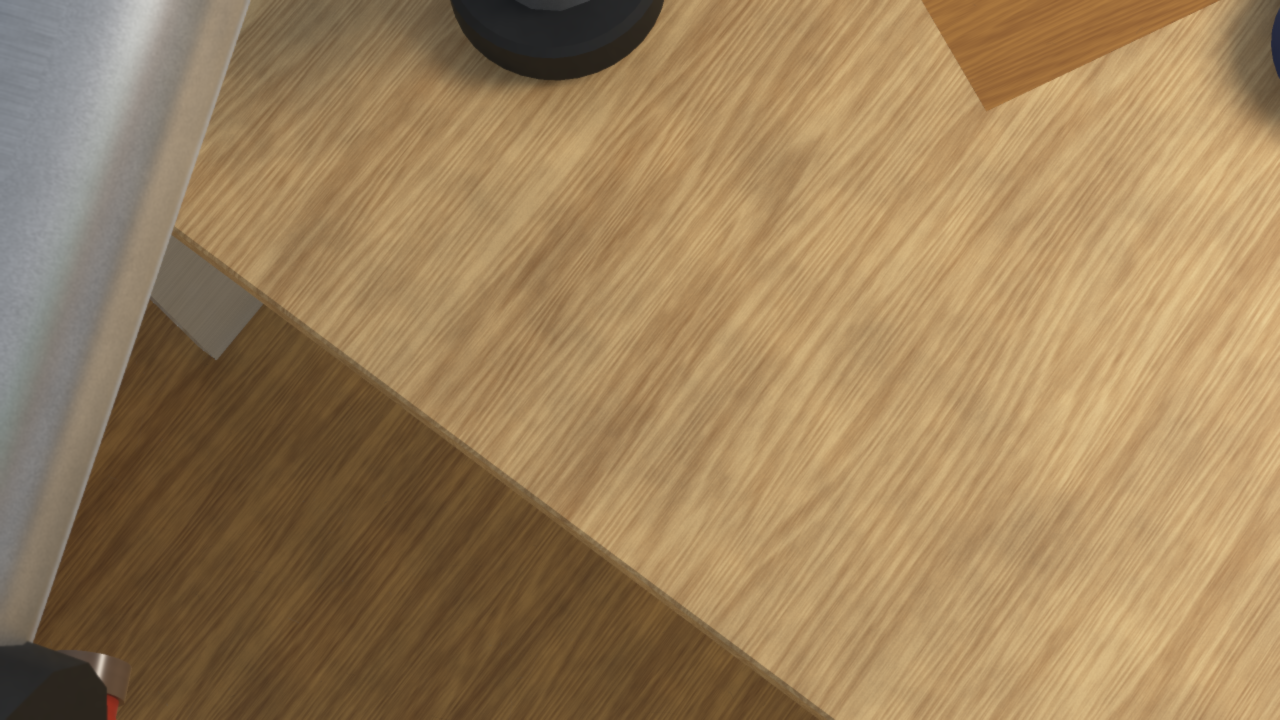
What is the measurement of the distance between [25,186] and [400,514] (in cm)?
111.9

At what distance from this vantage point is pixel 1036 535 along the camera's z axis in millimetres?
864

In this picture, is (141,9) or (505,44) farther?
(505,44)

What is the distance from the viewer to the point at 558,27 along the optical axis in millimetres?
904

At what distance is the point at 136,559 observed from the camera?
1508mm

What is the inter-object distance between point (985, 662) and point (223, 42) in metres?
0.535

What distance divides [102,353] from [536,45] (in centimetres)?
50.9

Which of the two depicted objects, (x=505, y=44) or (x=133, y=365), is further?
(x=133, y=365)

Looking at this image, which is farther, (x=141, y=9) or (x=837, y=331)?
(x=837, y=331)

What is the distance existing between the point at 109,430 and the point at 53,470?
116.6 cm

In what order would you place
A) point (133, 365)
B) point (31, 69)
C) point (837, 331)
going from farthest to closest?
point (133, 365), point (837, 331), point (31, 69)

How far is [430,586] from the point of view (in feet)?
4.898

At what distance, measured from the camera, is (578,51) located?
2.964 ft

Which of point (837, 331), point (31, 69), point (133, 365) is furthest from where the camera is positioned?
point (133, 365)

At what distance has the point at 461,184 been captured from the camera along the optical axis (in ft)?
3.024

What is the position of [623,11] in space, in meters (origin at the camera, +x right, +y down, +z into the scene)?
(-0.008, -0.174, 0.905)

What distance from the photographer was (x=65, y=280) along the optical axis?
1.344 feet

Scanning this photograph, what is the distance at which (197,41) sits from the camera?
427mm

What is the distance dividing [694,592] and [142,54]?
50.2cm

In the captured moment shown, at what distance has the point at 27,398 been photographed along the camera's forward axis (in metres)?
0.407

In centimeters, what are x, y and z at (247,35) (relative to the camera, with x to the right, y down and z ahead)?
(-20.5, -17.0, 94.8)

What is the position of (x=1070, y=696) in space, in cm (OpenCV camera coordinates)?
(20.0, 15.7, 84.4)

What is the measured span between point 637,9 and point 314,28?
0.174 m
